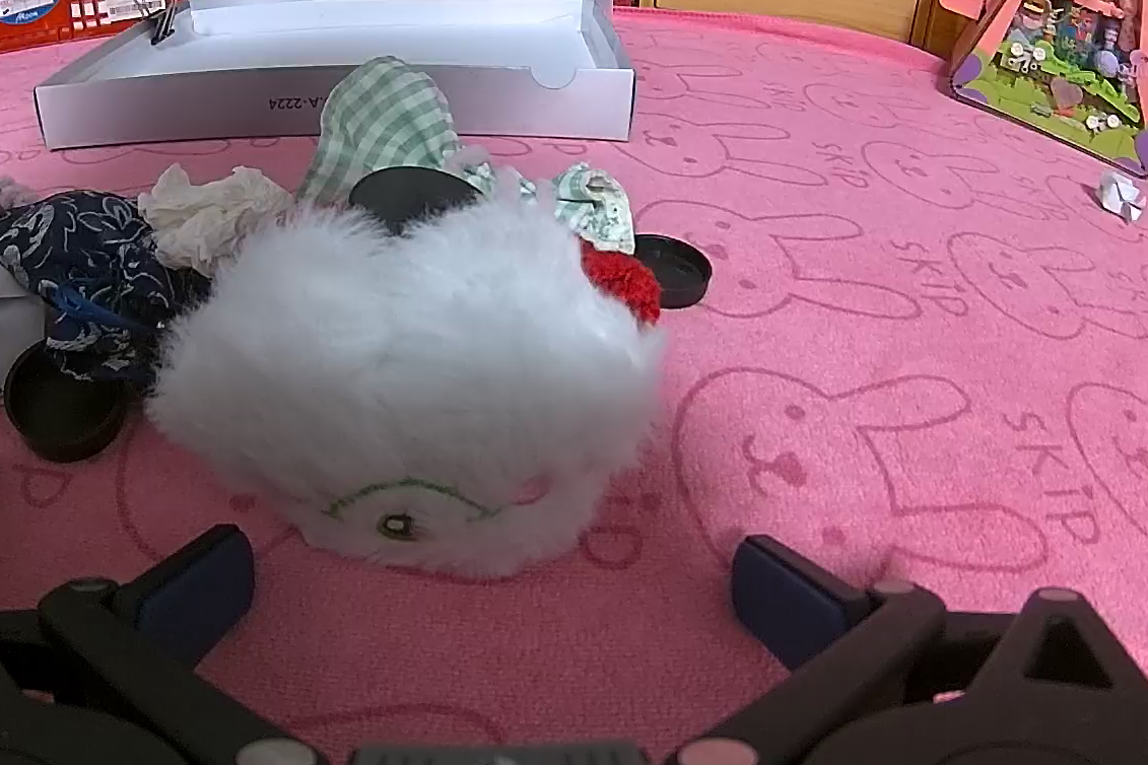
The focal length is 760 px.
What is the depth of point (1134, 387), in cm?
20.8
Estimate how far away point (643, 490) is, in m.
0.173
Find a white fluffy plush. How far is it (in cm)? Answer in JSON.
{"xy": [407, 386], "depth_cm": 11.8}
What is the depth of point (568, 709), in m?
0.130
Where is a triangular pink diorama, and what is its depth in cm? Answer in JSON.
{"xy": [1067, 10], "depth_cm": 39.0}
